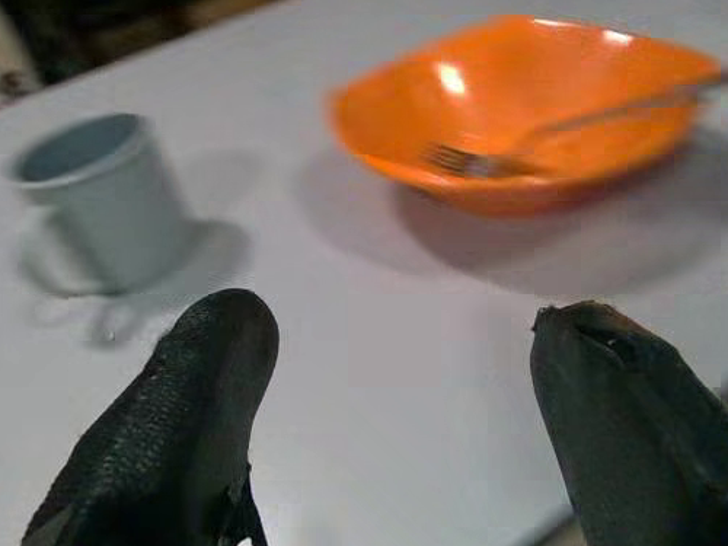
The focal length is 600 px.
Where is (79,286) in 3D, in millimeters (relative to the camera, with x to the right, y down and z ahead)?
(-162, 8, 334)

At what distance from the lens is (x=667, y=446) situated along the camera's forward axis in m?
0.064

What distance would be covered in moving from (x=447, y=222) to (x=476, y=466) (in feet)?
0.506

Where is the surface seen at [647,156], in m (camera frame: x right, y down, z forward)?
(0.126, -0.052, 0.266)

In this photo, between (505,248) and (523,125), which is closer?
(505,248)

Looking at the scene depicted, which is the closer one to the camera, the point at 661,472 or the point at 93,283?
the point at 661,472

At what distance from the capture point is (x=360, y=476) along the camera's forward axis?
0.765ft

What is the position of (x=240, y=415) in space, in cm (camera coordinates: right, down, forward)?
(-1.7, 1.9, 8.0)

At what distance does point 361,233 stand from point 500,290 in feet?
0.309

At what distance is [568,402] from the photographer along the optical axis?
0.089m

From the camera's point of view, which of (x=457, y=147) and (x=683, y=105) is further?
(x=457, y=147)

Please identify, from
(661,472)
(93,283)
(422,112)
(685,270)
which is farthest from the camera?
(422,112)

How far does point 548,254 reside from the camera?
0.306m

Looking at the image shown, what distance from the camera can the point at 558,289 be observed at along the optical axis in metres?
0.288

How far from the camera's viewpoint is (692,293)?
10.60 inches

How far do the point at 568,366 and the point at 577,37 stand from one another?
1.105 ft

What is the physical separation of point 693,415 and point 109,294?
34.5 cm

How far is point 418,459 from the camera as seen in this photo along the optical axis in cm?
23.4

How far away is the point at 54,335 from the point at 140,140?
12.2 cm

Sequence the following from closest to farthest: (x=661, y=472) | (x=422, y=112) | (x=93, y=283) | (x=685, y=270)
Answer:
(x=661, y=472) → (x=685, y=270) → (x=93, y=283) → (x=422, y=112)

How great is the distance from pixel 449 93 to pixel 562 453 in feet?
1.103

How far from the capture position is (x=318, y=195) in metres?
0.392

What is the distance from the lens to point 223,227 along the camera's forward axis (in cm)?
38.7
